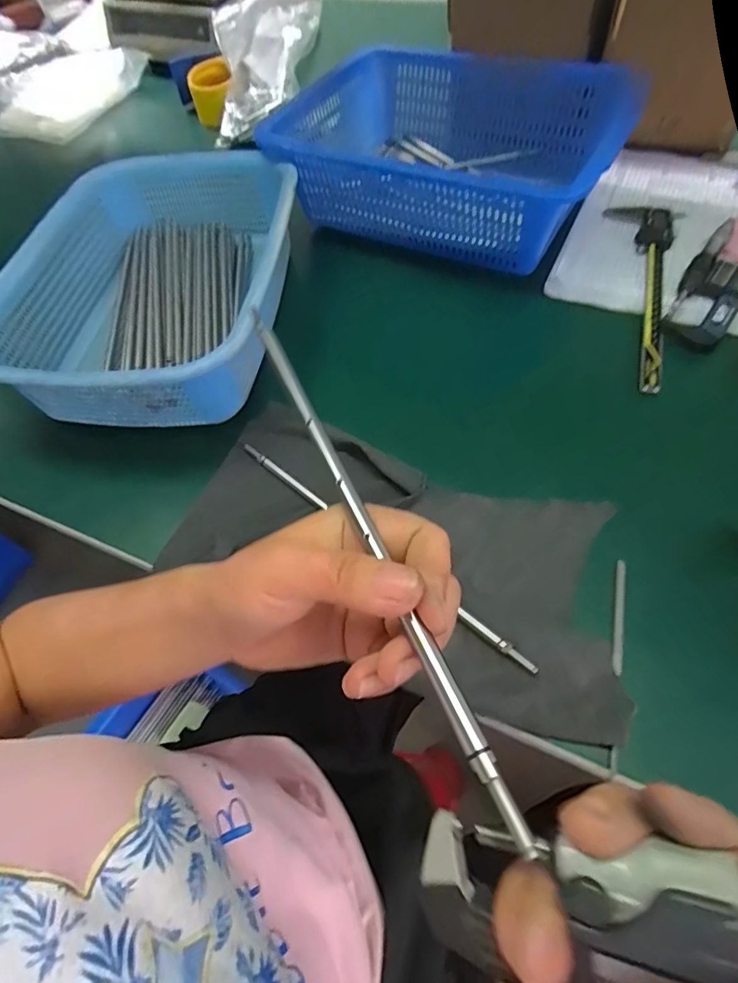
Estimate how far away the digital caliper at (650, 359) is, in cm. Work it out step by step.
Opposite edges: (640, 206), (640, 393)
Actual size ≈ 18.5 cm
Apparent size = 393 - 206 = 187 px
Focal length ≈ 480 px
Distance = focal length * actual size / apparent size = 480 * 18.5 / 187 = 47.5 cm
